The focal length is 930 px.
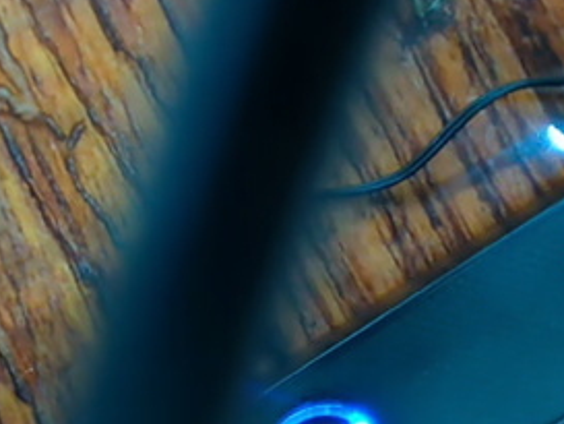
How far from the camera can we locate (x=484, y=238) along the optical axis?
1.074ft

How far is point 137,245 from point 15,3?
96 mm

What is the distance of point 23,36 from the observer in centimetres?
34.0

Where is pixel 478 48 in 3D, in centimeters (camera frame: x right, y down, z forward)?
(6.9, -5.8, 32.9)

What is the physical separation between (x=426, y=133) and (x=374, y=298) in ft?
0.20

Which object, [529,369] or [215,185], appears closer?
[529,369]

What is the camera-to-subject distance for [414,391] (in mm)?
302

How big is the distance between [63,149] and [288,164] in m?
0.08

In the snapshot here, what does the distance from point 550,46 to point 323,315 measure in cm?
12.5

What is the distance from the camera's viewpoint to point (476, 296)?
30.0cm

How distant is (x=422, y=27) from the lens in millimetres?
330

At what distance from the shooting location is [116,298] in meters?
0.34

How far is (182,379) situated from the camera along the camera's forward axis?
1.098 ft

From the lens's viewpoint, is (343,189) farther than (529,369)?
Yes

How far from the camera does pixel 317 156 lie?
0.33 meters

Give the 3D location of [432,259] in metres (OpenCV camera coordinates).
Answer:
(0.054, 0.017, 0.329)

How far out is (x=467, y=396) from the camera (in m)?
0.30

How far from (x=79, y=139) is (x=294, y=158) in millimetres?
77

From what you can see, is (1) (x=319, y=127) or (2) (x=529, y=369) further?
(1) (x=319, y=127)

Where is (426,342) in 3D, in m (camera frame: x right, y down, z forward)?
(0.047, 0.043, 0.302)

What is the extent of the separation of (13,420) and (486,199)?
0.19 meters
